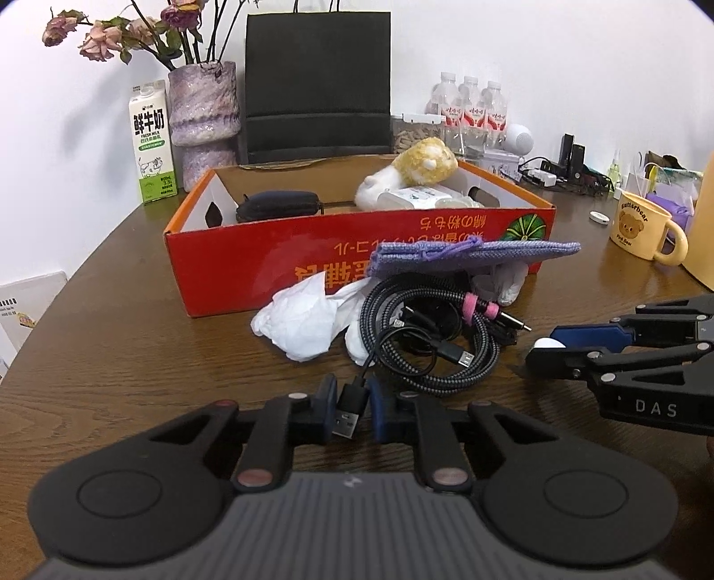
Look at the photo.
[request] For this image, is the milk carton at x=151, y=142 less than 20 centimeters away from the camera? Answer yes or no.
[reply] No
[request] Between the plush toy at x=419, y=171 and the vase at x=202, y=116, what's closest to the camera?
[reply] The plush toy
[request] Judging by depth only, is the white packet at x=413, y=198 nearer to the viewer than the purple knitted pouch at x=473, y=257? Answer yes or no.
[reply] No
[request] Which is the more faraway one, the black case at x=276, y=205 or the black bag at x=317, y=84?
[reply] The black bag
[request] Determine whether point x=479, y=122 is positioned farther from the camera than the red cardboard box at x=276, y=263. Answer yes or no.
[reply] Yes
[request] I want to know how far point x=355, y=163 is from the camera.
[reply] Around 42.3 centimeters
